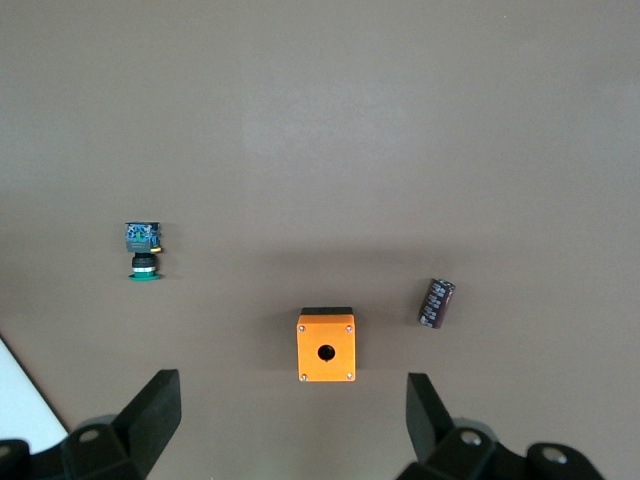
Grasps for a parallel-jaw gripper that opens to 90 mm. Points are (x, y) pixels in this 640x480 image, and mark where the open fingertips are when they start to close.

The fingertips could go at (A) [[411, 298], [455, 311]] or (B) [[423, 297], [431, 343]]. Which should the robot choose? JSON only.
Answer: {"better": "A", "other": "slips"}

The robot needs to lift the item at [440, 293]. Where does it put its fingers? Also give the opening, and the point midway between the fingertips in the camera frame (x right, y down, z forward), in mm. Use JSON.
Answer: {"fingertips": [[418, 296], [451, 306]], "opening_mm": 47, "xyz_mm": [153, 81, 526]}

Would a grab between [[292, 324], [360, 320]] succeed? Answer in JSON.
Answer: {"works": true}

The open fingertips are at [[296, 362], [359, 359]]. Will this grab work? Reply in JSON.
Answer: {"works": true}

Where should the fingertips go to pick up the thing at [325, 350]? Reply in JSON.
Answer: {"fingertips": [[293, 342], [360, 342]]}

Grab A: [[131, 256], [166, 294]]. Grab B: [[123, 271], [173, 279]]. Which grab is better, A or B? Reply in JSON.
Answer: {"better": "B", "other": "slips"}

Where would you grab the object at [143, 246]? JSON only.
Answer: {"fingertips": [[121, 245], [176, 248]]}

